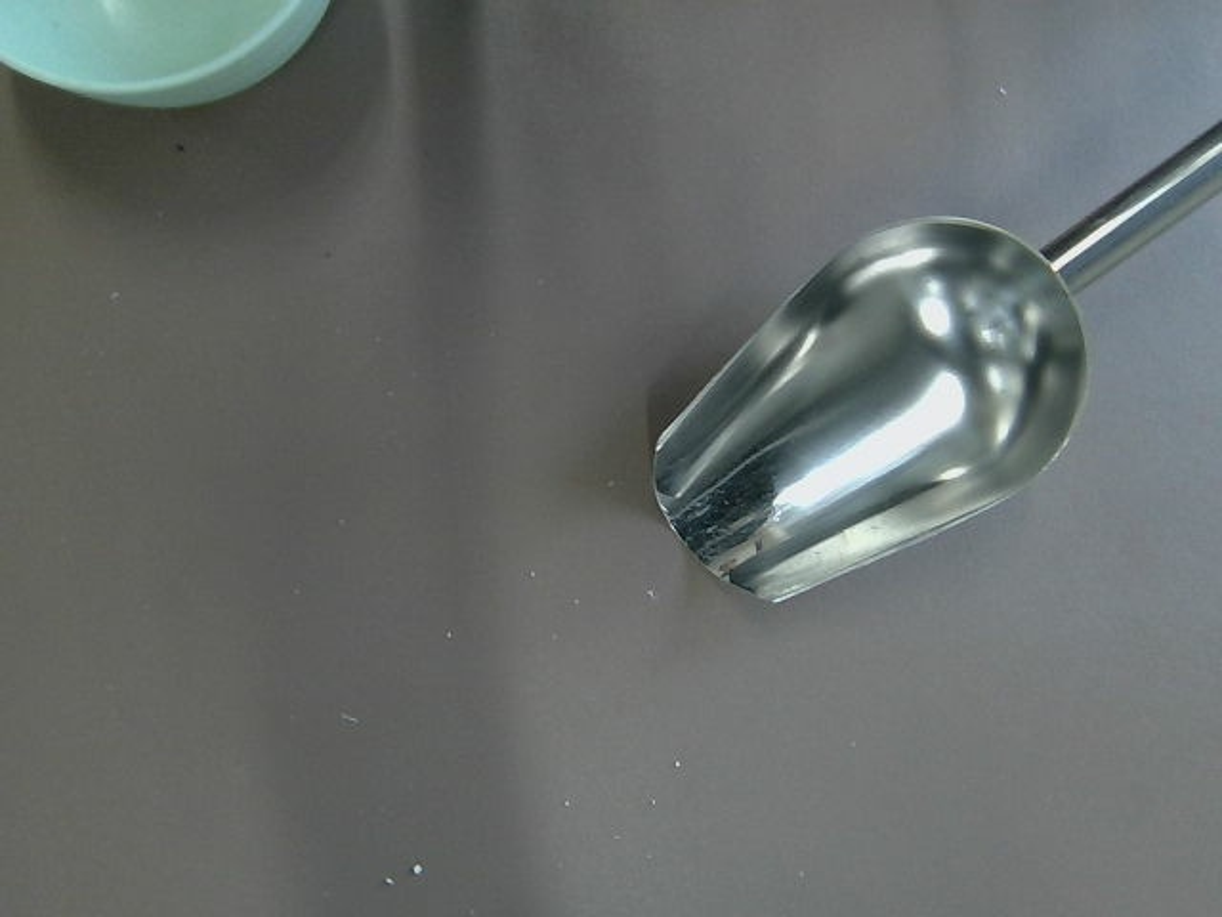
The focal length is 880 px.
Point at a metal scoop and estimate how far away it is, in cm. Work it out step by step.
Location: (879, 409)
Opposite edges: (895, 227), (1024, 485)
Size in the image = √((1024 − 895)² + (485 − 227)²) = 288 px
Real size ≈ 9.6 cm
Distance = focal length × real size / size in the image = 880 × 9.6 / 288 = 29.3 cm
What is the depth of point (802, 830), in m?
0.325
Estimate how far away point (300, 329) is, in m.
0.320
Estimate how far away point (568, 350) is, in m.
0.322
